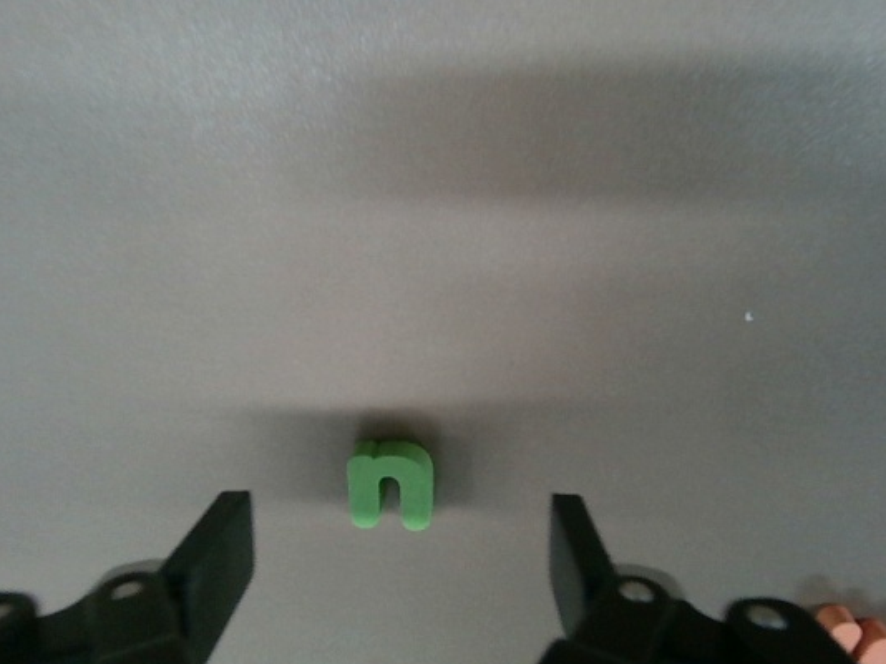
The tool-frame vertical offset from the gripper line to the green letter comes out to 0.015 metres up.
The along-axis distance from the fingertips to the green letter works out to 0.014 metres.
